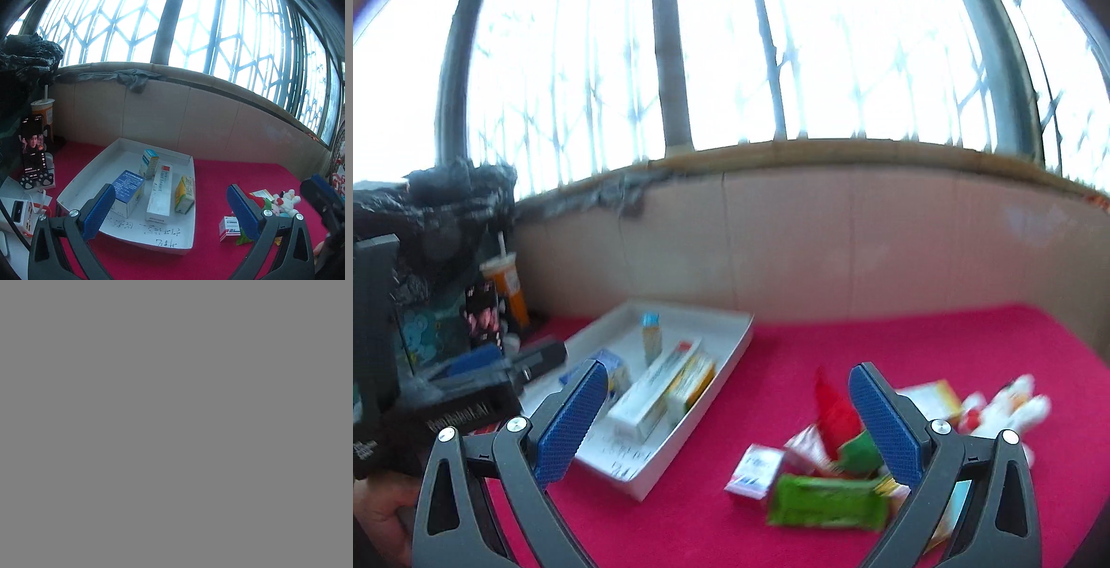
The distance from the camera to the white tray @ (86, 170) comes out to 26.3 centimeters.
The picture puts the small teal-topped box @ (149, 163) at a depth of 31.5 centimeters.
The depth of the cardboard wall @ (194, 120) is 44.1 centimeters.
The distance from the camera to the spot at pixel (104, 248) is 15.5 centimeters.
